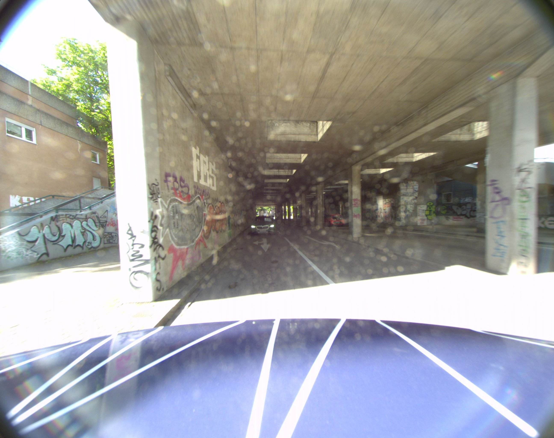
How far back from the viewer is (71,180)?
17.7m

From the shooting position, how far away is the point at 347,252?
836 cm

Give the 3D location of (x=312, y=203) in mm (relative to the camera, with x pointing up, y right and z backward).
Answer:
(4964, 9343, -53123)

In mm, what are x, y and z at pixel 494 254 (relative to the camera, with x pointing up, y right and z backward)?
(-727, 4759, -4276)

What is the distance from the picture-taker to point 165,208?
417 centimetres

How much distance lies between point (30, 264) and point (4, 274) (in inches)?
24.4

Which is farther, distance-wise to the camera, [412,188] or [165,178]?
[412,188]

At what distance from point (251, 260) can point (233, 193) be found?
787 centimetres

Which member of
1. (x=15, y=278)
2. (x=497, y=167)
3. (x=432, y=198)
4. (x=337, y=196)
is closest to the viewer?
(x=497, y=167)

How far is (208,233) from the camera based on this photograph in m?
7.24

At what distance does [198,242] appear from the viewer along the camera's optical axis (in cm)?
608

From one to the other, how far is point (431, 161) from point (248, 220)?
66.2 feet

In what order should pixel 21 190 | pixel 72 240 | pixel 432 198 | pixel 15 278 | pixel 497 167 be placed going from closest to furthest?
pixel 497 167 → pixel 15 278 → pixel 72 240 → pixel 21 190 → pixel 432 198

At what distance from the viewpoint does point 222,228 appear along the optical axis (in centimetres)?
982

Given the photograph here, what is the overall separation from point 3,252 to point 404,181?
24002 millimetres

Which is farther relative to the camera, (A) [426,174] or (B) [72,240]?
(A) [426,174]

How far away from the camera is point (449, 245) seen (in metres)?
9.07

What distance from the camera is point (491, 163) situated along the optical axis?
14.1 ft

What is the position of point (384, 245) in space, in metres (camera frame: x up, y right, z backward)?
(-1.14, 4.88, -8.95)

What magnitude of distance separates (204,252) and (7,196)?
56.4 feet

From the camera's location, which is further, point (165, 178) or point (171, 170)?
point (171, 170)

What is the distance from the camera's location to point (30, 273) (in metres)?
5.81

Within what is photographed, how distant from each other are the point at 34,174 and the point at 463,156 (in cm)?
2987
